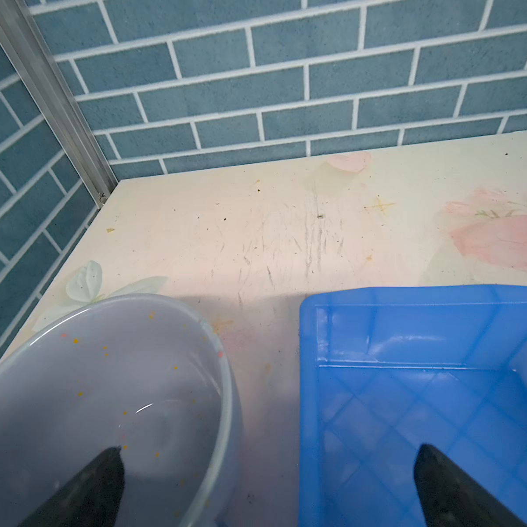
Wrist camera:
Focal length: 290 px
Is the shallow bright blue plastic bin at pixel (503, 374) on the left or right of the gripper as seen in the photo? Right
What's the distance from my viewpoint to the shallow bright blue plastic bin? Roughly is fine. 18 cm
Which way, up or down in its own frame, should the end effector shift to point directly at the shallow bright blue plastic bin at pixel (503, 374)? Down
